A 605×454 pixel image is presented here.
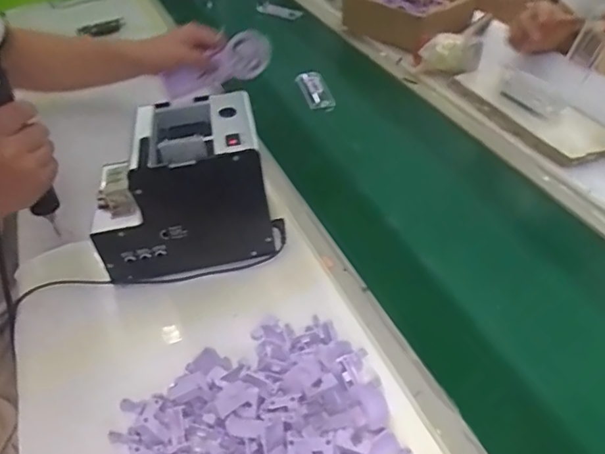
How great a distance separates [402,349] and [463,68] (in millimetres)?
580

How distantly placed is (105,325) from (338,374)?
0.976 ft

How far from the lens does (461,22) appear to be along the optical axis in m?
1.031

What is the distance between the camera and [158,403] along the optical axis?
43.6 cm

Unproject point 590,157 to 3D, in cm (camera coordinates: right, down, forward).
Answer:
(39.2, -9.4, 70.7)

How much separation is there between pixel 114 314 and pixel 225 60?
387mm

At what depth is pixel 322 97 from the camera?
34.65 inches

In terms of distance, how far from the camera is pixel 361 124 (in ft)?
2.866

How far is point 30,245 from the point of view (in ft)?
2.099

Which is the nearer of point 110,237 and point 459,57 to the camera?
point 110,237

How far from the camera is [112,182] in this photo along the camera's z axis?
0.546 meters

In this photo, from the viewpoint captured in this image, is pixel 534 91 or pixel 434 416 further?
pixel 534 91

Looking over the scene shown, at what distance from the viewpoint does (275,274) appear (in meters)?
0.595

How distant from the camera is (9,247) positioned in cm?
61.6

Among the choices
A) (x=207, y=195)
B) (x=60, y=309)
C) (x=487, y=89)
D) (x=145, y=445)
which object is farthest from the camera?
(x=487, y=89)

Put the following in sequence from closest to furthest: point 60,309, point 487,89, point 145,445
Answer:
point 145,445
point 60,309
point 487,89

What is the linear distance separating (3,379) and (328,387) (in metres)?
0.487

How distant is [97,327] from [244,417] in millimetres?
253

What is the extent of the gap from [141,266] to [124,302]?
55 millimetres

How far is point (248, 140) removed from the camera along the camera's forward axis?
49.5cm

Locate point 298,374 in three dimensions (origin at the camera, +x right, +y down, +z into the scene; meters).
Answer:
(-0.003, 0.122, 0.430)

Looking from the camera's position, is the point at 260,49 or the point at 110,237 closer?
the point at 110,237

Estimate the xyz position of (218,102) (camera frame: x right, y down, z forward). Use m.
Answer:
(-0.090, -0.133, 0.556)
